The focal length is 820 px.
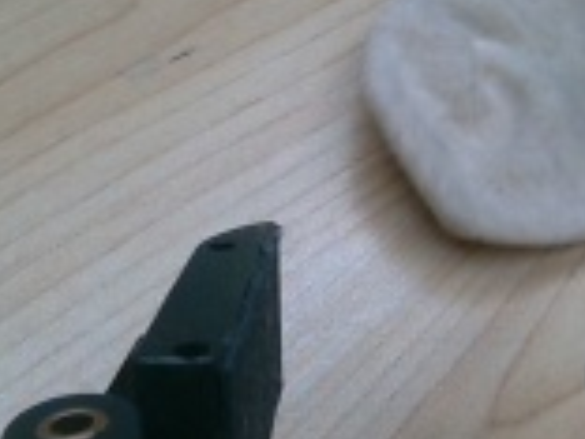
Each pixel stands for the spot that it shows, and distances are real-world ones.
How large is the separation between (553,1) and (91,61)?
0.112 m

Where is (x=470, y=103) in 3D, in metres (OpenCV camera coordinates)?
(0.040, -0.026, 0.178)

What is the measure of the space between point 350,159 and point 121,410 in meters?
0.114

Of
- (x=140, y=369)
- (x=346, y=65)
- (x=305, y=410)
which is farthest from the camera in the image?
(x=346, y=65)

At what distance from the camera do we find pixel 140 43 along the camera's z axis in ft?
0.638

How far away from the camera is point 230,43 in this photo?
0.196 m

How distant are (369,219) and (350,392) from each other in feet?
0.126

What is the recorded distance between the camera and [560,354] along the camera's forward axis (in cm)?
15.1

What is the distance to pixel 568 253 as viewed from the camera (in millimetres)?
165

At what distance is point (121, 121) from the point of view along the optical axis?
18.1cm

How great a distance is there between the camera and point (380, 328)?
154mm

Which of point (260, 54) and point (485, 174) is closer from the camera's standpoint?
point (485, 174)

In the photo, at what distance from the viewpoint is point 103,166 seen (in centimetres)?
17.4

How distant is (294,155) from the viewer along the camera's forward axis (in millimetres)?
177

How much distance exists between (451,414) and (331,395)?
22mm

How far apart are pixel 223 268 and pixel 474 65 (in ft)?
0.369

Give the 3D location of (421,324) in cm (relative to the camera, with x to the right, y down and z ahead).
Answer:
(2.5, 2.0, 15.5)

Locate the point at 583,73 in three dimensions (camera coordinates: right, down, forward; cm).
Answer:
(6.9, -3.5, 18.8)

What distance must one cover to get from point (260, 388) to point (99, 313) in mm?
74

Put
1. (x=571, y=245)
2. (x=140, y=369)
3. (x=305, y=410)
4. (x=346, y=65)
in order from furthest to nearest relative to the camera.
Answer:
(x=346, y=65) > (x=571, y=245) > (x=305, y=410) > (x=140, y=369)

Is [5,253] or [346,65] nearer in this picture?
[5,253]

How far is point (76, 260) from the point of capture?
0.160 meters
